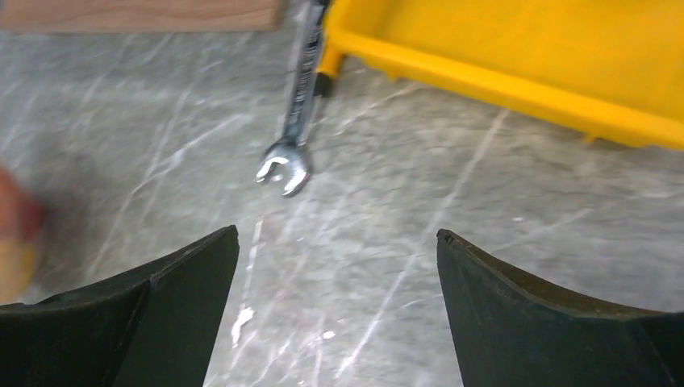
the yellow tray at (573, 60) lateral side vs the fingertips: right
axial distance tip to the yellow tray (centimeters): 16
